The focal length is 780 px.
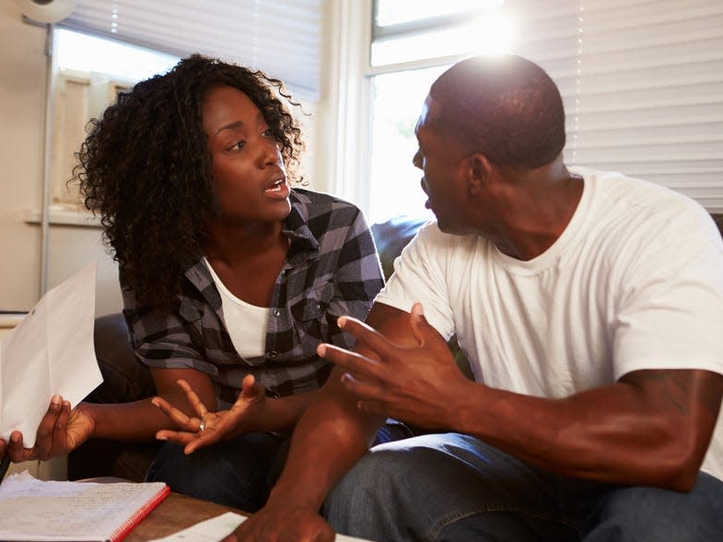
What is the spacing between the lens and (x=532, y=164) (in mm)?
1192

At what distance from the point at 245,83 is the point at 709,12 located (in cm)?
138

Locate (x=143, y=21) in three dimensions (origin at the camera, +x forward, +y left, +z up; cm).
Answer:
(273, 76, 87)

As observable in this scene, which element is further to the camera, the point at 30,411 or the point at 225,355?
the point at 225,355

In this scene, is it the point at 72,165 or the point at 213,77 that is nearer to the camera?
the point at 213,77

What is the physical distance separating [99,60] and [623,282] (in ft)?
7.07

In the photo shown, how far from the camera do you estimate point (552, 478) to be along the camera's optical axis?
1241 mm

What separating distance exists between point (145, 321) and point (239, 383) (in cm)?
24

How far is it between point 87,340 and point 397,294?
50cm

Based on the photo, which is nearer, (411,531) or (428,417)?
(428,417)

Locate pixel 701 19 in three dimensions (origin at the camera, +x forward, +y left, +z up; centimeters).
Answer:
(225, -98, 72)

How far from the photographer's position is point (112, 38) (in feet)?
8.76

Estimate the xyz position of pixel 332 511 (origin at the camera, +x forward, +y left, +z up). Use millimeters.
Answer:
(1194, 44, -366)

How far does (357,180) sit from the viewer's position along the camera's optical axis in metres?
3.37

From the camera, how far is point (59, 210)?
2.50 meters

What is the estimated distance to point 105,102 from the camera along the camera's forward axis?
2613 millimetres

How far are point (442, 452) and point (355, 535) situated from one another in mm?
193

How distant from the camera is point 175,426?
1585 mm

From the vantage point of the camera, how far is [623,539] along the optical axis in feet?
3.16

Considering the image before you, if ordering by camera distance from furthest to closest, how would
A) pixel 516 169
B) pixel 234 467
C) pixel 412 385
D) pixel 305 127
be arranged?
pixel 305 127 > pixel 234 467 > pixel 516 169 > pixel 412 385

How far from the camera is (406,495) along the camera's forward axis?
3.91 ft

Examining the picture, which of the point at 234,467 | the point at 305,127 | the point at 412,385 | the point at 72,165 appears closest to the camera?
the point at 412,385

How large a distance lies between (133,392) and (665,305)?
49.5 inches
